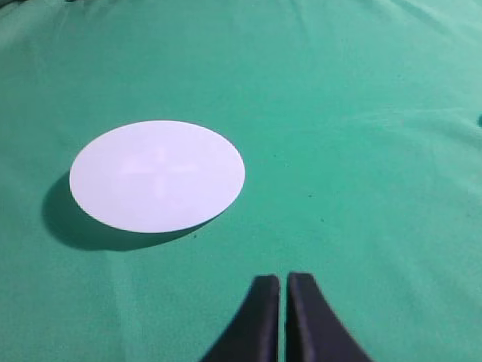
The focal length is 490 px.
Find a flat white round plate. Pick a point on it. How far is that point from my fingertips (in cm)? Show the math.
Where the fingertips would meet: at (285, 311), depth: about 12.0 cm
Flat white round plate: at (157, 175), depth: about 33.9 cm
Ahead = object depth - fingertip depth = 33.9 - 12.0 = 21.9 cm
Right of the fingertips: about -8.4 cm
Down from the fingertips: about -3.6 cm
Straight-line distance = sqrt(ahead^2 + right^2 + down^2) = sqrt(21.9^2 + (-8.4)^2 + (-3.6)^2) = 23.7 cm
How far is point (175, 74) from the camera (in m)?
0.47
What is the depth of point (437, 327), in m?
0.25
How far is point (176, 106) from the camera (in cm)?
42.4
